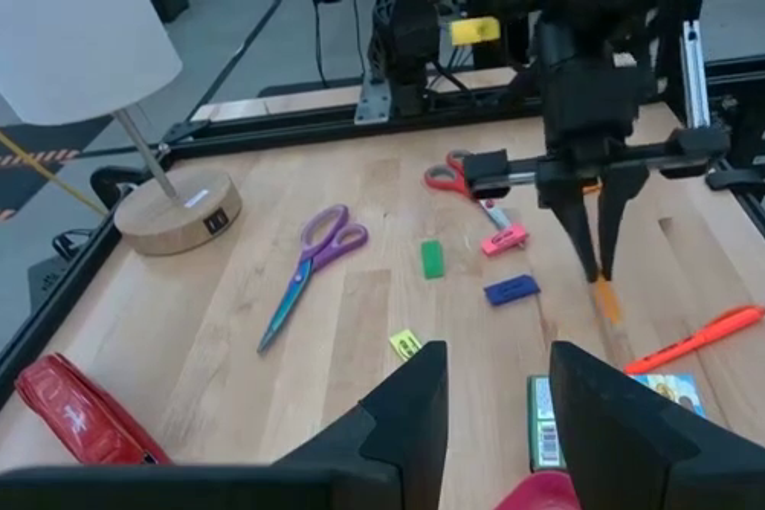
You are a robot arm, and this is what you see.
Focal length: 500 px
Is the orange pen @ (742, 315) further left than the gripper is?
no
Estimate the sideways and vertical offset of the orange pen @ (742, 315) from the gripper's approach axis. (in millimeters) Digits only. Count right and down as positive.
[226, 111]
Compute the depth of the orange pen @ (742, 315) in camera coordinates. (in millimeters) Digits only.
406
